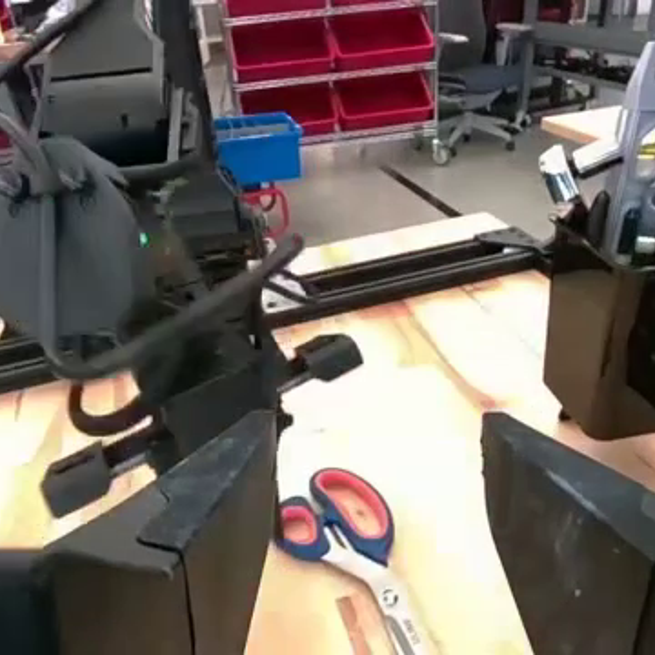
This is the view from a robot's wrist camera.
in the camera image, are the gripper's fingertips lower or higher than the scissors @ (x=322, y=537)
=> higher
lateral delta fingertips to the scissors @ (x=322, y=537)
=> left 0.4 in
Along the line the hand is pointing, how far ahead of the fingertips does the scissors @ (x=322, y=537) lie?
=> roughly 8.9 in
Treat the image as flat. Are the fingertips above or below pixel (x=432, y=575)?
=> above
